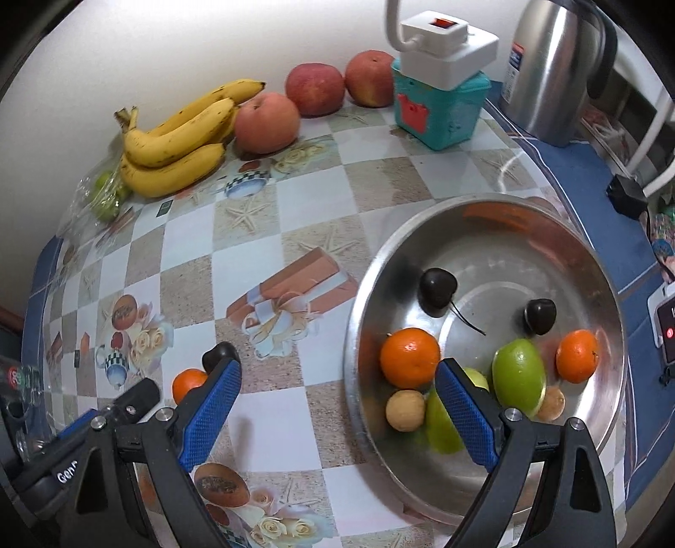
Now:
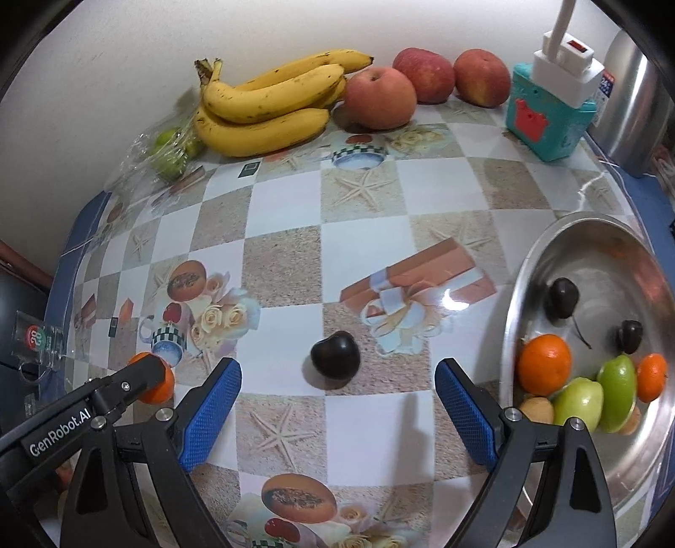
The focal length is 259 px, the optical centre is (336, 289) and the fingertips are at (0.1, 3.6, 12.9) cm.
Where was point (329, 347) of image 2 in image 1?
[213, 355]
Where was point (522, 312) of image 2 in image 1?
[372, 308]
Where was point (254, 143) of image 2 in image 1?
[164, 185]
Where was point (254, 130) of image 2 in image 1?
[164, 172]
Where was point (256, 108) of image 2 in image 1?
[163, 154]
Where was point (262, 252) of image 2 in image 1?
[172, 282]
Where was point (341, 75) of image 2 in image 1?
[231, 108]
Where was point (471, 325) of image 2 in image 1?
[334, 325]
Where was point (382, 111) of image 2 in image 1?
[262, 138]
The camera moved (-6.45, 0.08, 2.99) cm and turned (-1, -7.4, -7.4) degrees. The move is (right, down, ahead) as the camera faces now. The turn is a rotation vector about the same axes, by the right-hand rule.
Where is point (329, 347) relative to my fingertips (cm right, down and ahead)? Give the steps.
In image 1: (213, 355)
Lens distortion: too large to triangulate
Depth ≈ 13.7 cm
Right of the camera = (x - centre x) * depth / focal length = (329 - 336) * 13.7 / 259 = -0.4 cm
Down from the camera = (y - centre y) * depth / focal length = (347 - 289) * 13.7 / 259 = 3.1 cm
Offset = (right, down, depth) - fingertips = (-0.4, 3.1, 13.7) - (0.1, 3.6, 12.9) = (-0.5, -0.5, 0.8) cm
Is that point where the fingertips would close? maybe
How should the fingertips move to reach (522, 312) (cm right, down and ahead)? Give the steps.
In image 1: (372, 308)
Lens distortion: too large to triangulate
Depth ≈ 11.5 cm
Right of the camera ≈ 10.3 cm
Down from the camera ≈ 1.2 cm
Offset = (right, down, depth) - fingertips = (10.3, 1.2, 11.5) - (0.1, 3.6, 12.9) = (10.2, -2.4, -1.4) cm
Is that point where the fingertips would close? no
